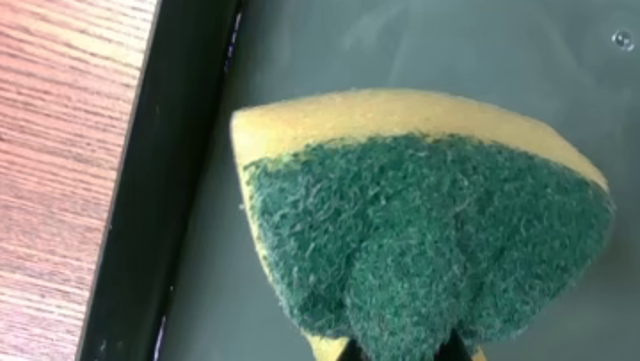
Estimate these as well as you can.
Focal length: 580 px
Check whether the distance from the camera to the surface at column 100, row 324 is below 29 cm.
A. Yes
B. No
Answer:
A
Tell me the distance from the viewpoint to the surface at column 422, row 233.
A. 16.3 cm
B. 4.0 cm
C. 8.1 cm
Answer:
C
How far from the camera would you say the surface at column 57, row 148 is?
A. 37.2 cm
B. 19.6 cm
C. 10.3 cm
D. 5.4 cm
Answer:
B
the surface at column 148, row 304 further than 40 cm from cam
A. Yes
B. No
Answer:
B
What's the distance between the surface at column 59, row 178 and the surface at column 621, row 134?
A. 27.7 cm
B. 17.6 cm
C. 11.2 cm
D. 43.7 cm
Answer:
B
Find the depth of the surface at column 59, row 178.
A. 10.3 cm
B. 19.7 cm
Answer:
B
